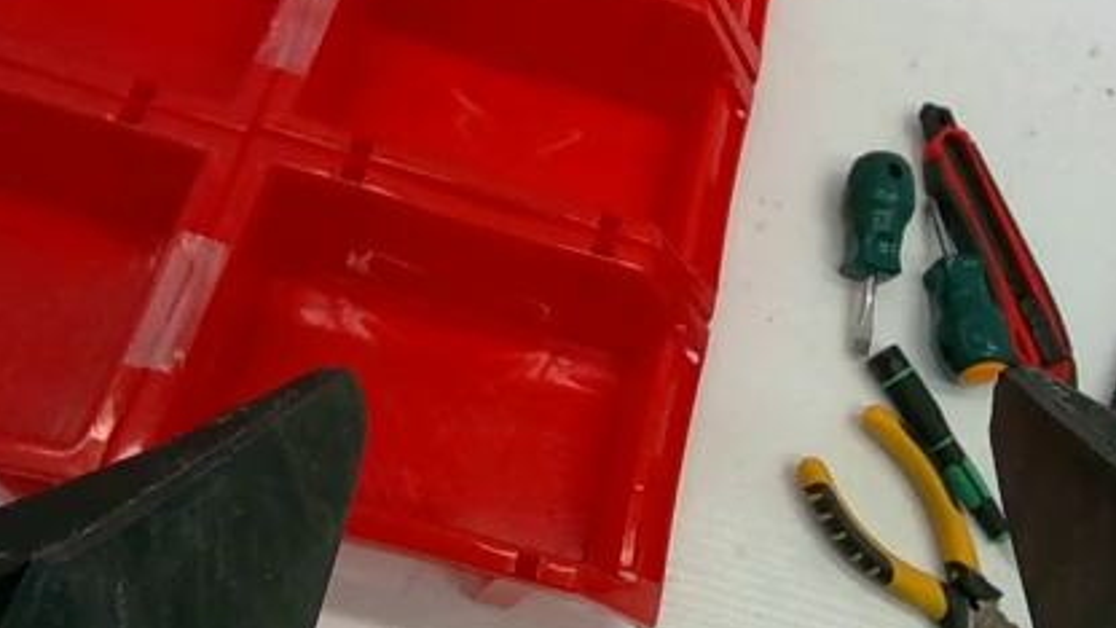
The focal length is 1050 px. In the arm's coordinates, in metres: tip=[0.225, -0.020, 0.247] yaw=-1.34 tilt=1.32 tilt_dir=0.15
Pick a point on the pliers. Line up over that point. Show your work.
Pliers: pixel (918, 586)
Going straight down, the gripper lands at: (505, 579)
Error right in the image ~ 0.172 m
Error up in the image ~ 0.014 m
Image right, in the arm's axes = (cos(yaw), sin(yaw)) = (cos(-1.34), sin(-1.34)) = (0.229, -0.973)
Image up, in the arm's axes = (-sin(yaw), cos(yaw)) = (0.973, 0.229)
Move = error right * image right + error up * image up = 0.172 * (0.229, -0.973) + 0.014 * (0.973, 0.229) = (0.053, -0.164) m
Target = tip + move = (0.225, -0.020) + (0.053, -0.164) = (0.278, -0.184) m
Length of the move = sqrt(0.053**2 + (-0.164)**2) = 0.172 m
Already lined up (within 0.02 m)? 0.172 >= 0.02, so no
